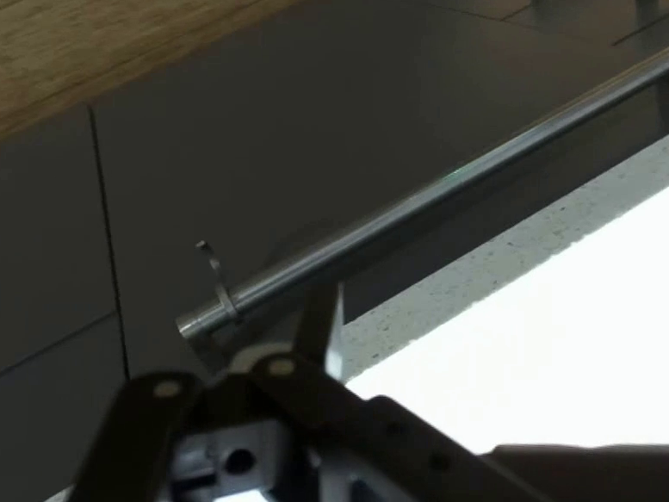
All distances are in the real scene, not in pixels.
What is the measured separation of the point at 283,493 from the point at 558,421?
0.887 ft

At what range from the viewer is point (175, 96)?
2.602ft

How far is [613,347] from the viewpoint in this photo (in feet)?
1.102

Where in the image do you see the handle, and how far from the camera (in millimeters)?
(456, 177), 344 millimeters

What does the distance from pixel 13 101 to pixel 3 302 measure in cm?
59.2

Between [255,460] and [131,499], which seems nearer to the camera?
[131,499]

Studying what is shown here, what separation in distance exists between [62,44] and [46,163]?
304 millimetres

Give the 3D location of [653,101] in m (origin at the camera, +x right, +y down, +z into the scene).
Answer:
(0.199, -0.094, 0.377)

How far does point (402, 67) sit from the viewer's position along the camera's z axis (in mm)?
596

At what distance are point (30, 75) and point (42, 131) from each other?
0.133m

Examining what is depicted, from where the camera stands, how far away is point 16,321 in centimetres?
46.2

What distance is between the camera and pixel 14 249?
22.68 inches

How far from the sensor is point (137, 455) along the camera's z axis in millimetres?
96

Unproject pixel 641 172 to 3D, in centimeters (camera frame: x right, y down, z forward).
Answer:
(16.1, -4.1, 31.8)

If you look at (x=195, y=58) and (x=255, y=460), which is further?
(x=195, y=58)

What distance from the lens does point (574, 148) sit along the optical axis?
363mm

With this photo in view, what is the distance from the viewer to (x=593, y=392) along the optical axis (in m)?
0.347

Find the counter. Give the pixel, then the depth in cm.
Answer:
(490, 269), 30.3 cm
